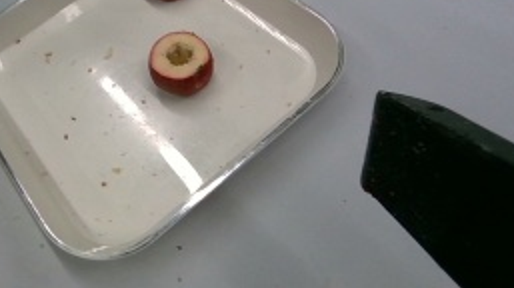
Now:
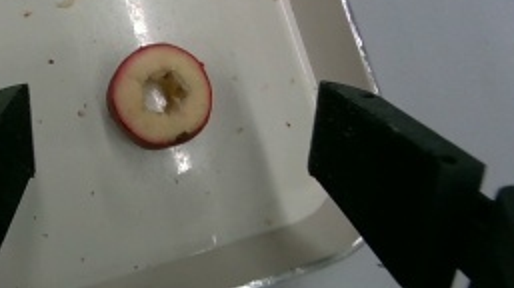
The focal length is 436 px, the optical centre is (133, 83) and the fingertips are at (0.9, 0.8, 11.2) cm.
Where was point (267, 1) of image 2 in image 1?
[218, 3]
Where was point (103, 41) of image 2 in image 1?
[137, 63]
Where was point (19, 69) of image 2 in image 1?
[97, 96]
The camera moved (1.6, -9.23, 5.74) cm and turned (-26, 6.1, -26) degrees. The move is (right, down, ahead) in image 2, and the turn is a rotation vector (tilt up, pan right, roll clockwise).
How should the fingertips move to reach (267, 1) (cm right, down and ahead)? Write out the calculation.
Same point in image 1: (218, 3)
Lens distortion: small
With the camera's turn undone = (218, 3) rotated by (26, -6.1, 26) degrees = (263, -178)
Disparity in y = -178 - 1 = -179 px
Pixels from centre = -178 - 83 = -261 px
Depth = (focal length * move down - pixels from centre * move ahead) / disparity = (436 * (-9.23) - (-261) * 5.74) / (-179) = (-4024.28 - (-1498.14)) / (-179) = -2526.14 / (-179) = 14.1 cm
Right of the camera = (x - centre x) * depth / focal length = (267 - 133) * 14.1 / 436 = 4.3 cm
Down from the camera = (y - centre y) * depth / focal length = (1 - 83) * 14.1 / 436 = -2.7 cm
Offset = (right, down, depth) - fingertips = (4.3, -2.7, 14.1) - (0.9, 0.8, 11.2) = (3.4, -3.5, 2.9) cm
Is that point where the fingertips would close? no
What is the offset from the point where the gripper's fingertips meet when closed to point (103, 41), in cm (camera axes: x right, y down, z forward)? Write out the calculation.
Same point in image 1: (137, 63)
Lens distortion: small
With the camera's turn undone = (137, 63) rotated by (26, -6.1, 26) degrees = (147, -155)
Disparity in y = -155 - 41 = -196 px
Pixels from centre = -155 - 83 = -238 px
Depth = (focal length * move down - pixels from centre * move ahead) / disparity = (436 * (-9.23) - (-238) * 5.74) / (-196) = (-4024.28 - (-1366.12)) / (-196) = -2658.16 / (-196) = 13.6 cm
Right of the camera = (x - centre x) * depth / focal length = (103 - 133) * 13.6 / 436 = -0.9 cm
Down from the camera = (y - centre y) * depth / focal length = (41 - 83) * 13.6 / 436 = -1.3 cm
Offset = (right, down, depth) - fingertips = (-0.9, -1.3, 13.6) - (0.9, 0.8, 11.2) = (-1.8, -2.1, 2.4) cm
Is that point where the fingertips would close? no
